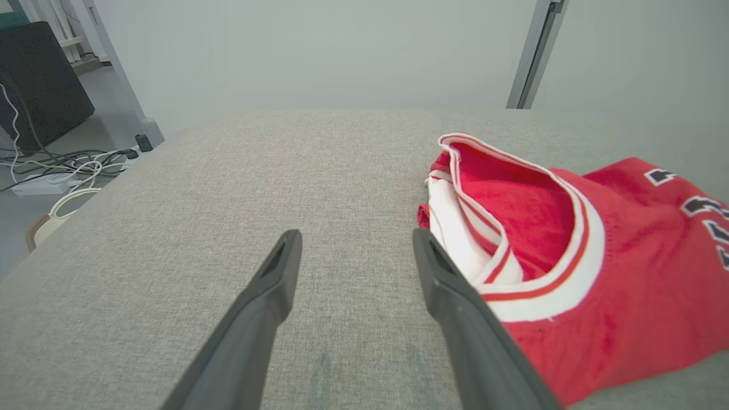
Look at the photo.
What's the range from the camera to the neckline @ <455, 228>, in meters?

about 0.182 meters

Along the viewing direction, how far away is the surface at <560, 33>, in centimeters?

about 59.2 centimeters

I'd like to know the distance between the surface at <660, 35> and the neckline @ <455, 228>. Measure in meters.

about 0.827 meters

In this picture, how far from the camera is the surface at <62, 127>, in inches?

about 45.5 inches

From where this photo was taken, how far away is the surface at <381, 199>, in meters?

about 0.237 meters

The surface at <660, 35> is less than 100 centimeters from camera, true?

yes

